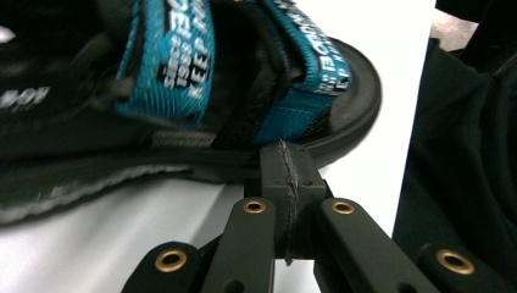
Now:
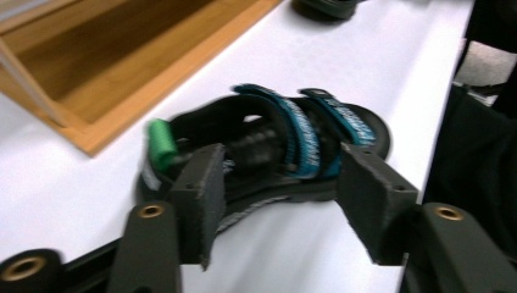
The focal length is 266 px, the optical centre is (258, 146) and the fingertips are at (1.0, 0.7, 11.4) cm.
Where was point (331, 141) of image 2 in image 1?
[268, 73]
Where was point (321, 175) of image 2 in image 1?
[250, 137]
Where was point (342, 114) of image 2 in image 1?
[298, 23]
